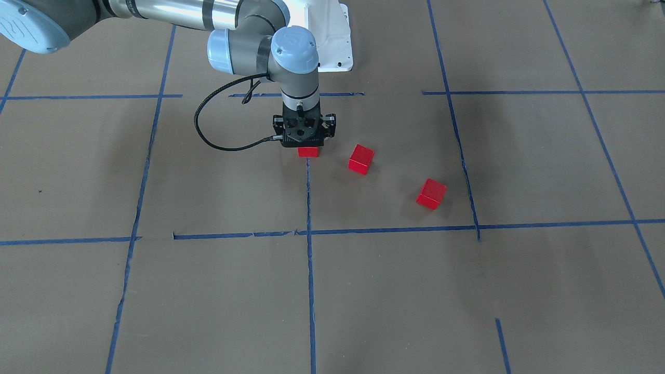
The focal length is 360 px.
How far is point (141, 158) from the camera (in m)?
0.89
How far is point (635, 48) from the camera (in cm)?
112.9
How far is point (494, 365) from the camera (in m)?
0.73
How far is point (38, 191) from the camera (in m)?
0.84
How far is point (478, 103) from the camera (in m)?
1.01
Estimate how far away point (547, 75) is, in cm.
106.5
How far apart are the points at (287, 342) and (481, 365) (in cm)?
39.8
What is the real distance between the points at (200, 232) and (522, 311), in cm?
73.5
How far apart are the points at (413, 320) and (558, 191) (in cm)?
50.5
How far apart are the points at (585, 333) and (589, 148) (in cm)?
48.7
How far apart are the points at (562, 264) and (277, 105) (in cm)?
80.4
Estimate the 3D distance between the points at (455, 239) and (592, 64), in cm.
73.7
